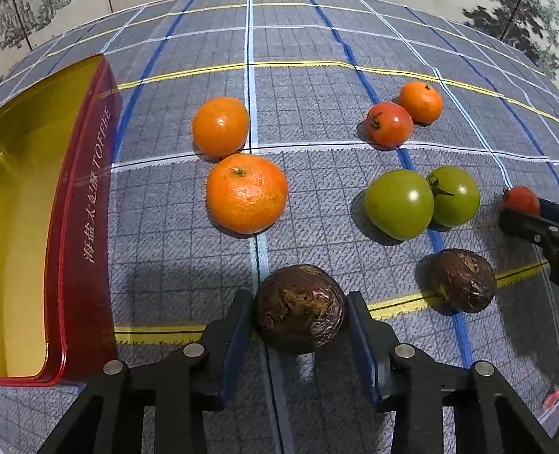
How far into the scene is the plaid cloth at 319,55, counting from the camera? The plaid cloth at 319,55 sits about 24cm away.
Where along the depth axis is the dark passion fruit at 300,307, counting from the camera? Around 10cm.
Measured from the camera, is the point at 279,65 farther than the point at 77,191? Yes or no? Yes.
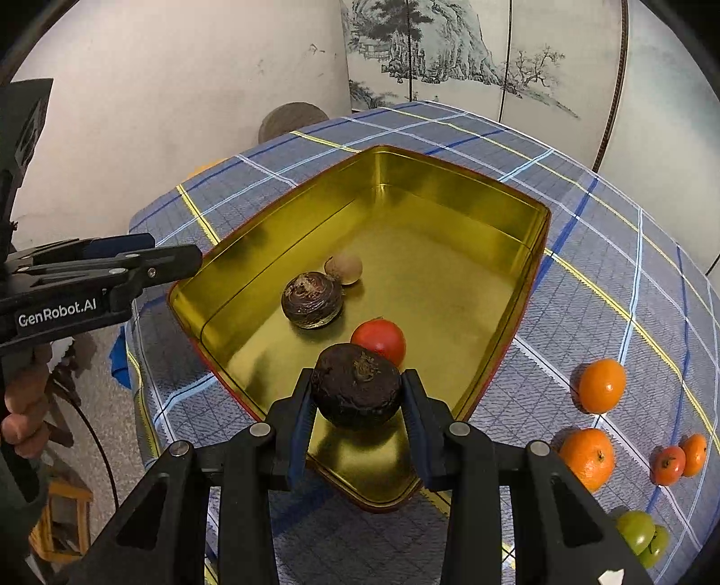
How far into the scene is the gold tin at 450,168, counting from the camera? The gold tin at 450,168 sits about 21cm away.
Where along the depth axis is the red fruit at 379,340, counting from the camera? Around 14cm.
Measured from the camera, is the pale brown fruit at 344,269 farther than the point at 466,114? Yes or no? No.
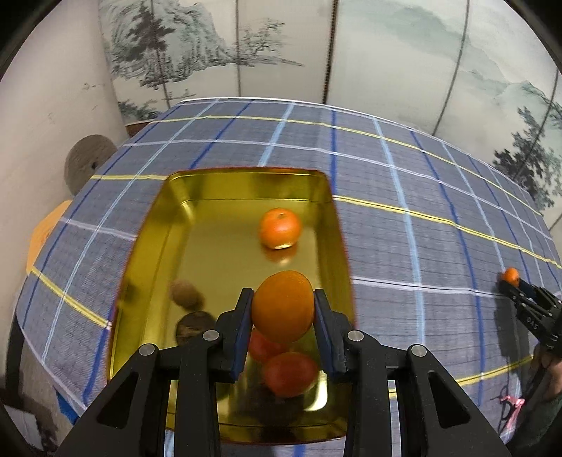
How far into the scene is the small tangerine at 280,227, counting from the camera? The small tangerine at 280,227 sits about 20cm away.
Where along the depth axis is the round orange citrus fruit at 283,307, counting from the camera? Around 10cm.
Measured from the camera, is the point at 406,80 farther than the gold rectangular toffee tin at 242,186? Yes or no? Yes.
